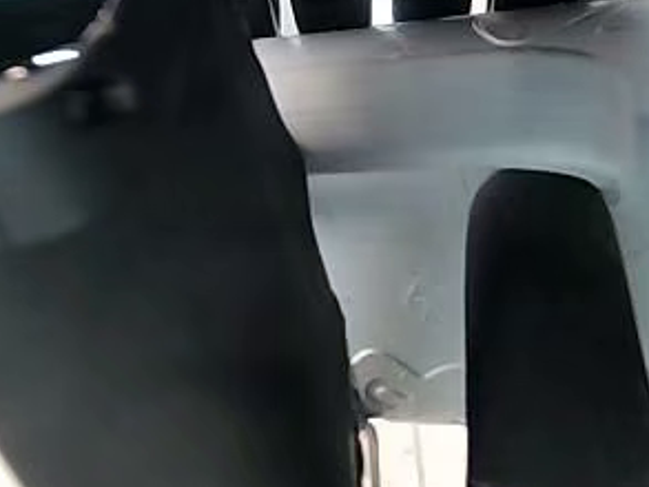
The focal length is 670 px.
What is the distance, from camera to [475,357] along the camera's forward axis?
2.98 inches

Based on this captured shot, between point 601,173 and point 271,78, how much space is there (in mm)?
45

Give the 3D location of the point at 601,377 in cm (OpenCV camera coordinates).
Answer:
(3.0, 1.4, 7.1)

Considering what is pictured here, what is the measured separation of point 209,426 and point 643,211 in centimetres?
5.6

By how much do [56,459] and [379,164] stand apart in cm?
4.6

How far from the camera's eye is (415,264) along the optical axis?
86mm

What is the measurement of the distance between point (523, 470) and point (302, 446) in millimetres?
22

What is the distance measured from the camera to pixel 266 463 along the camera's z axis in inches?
2.68

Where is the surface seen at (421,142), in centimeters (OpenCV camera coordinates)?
(1.2, -1.3, 8.4)

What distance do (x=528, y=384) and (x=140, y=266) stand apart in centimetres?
4.2

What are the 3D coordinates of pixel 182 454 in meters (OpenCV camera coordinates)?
(-0.013, 0.019, 0.065)

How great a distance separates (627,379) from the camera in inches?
2.79

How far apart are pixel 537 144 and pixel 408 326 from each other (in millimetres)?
29

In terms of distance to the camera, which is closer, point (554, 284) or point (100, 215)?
point (100, 215)

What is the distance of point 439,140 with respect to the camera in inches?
3.28

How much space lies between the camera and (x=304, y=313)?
67 mm

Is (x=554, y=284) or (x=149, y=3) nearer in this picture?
(x=149, y=3)

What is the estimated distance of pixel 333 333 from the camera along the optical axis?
0.237 ft

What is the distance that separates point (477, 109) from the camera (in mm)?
83

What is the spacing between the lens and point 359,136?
85 mm
